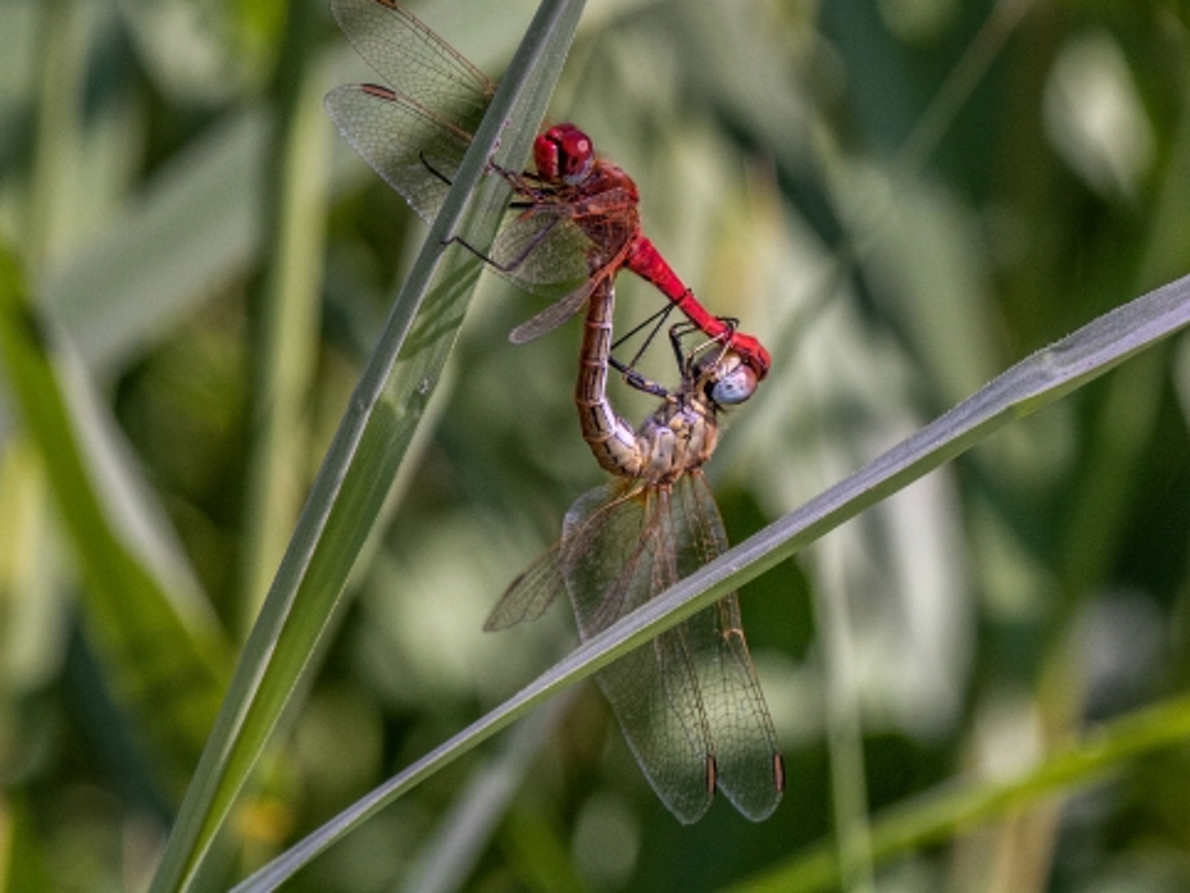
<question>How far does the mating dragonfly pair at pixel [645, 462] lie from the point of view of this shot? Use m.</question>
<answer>0.17 m</answer>
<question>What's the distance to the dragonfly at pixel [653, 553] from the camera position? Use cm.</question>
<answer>18 cm</answer>
